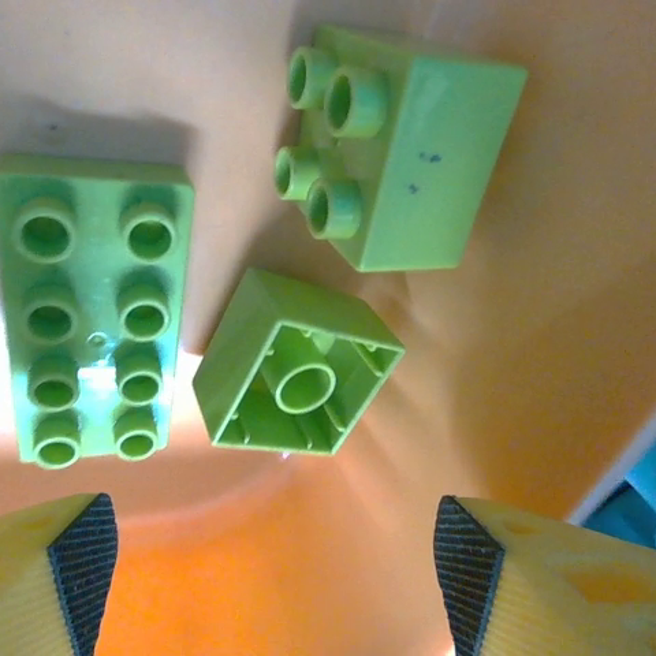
<question>What left-right and up-down translation of the end effector aligns it with the yellow-orange container at x=597, y=315, leaving depth alone? (in centimeters)</question>
<answer>Just 4.8 centimetres right and 3.9 centimetres up.</answer>
<question>What's the distance to the yellow-orange container at x=597, y=315 from the camera position? (in centimeters)</question>
<answer>Its depth is about 7.8 centimetres.</answer>
